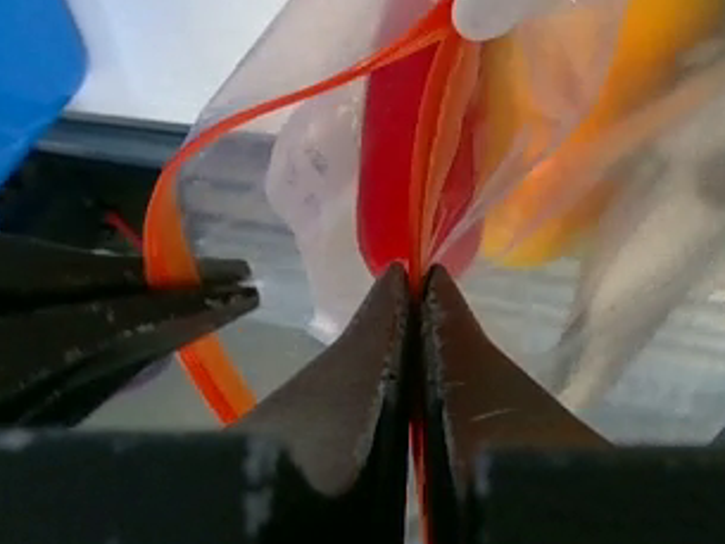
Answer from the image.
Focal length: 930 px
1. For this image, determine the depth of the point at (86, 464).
3.6cm
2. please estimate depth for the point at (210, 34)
48.0cm
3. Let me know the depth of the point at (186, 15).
47.7cm
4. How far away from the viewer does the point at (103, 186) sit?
59.8cm
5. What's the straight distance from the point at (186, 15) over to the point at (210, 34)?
1.5cm
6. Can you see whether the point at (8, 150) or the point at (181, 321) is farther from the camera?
The point at (8, 150)
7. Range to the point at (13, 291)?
17.7cm
